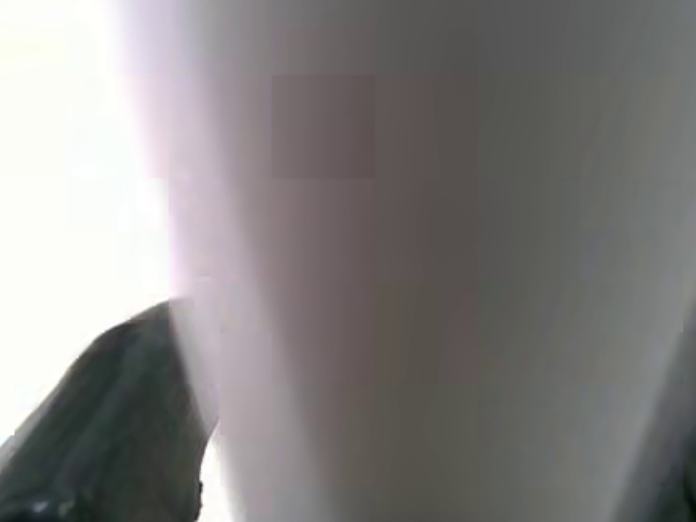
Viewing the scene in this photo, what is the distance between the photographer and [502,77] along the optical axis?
44mm

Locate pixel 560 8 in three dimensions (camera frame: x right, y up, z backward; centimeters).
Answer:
(1.4, 1.7, -4.2)

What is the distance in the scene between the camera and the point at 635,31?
43 mm

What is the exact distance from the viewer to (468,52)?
0.144 feet

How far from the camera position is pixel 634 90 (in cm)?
4.6

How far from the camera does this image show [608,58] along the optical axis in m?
0.044

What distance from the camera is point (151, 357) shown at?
0.073 m

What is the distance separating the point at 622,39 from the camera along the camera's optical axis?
0.044 meters

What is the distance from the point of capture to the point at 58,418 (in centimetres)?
6.6

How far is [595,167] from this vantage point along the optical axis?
0.158 ft
